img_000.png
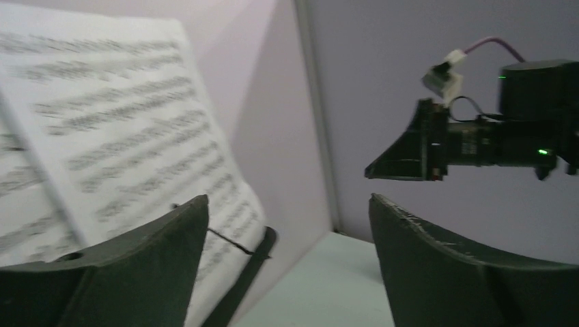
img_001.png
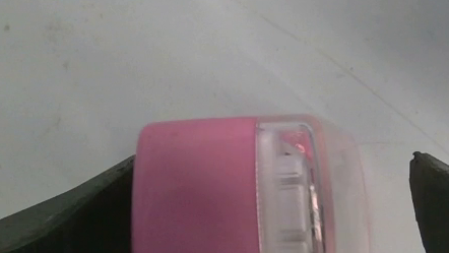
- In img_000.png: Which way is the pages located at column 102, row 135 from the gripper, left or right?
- Left
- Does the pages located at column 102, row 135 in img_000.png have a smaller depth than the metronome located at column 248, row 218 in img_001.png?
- No
